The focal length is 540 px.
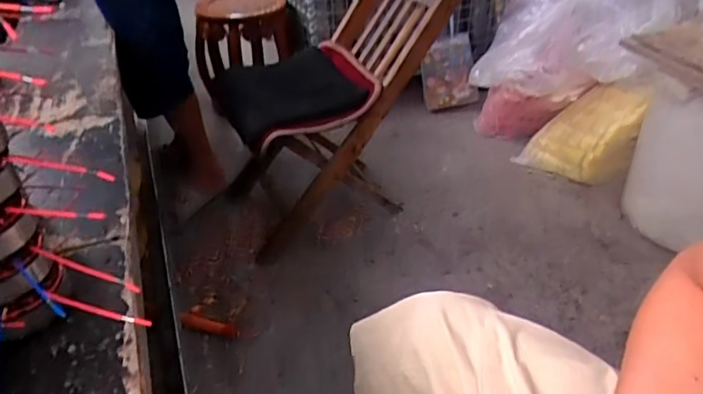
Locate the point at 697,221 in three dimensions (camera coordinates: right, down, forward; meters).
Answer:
(0.767, 0.055, 1.189)

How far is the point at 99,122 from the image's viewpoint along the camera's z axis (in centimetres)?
80.2

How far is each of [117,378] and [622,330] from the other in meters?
1.074

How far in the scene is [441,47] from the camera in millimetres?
1702

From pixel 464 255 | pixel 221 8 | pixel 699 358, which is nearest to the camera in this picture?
pixel 699 358

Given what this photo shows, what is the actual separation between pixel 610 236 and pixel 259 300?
883mm

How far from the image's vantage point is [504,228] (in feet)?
4.614

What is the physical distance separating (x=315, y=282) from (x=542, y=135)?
2.672 feet

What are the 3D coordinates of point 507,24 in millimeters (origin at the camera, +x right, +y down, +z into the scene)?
(453, -501, 1557)

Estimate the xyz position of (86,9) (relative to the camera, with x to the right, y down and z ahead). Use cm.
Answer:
(-62.2, -44.1, 125.9)

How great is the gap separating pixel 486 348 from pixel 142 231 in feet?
3.209

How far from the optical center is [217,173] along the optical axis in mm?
1446

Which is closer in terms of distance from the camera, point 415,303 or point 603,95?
point 415,303

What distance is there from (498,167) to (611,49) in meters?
0.437

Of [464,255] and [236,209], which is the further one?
[236,209]

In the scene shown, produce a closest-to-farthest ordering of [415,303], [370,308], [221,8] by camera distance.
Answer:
1. [415,303]
2. [370,308]
3. [221,8]

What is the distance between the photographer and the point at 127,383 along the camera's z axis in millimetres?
430

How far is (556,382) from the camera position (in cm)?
51.8

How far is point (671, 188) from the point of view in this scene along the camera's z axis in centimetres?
120.8

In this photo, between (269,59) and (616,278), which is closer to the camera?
(616,278)

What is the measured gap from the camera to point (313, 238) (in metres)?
1.329

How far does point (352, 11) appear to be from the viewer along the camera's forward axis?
1.339 meters

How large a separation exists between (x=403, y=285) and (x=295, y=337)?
0.295m
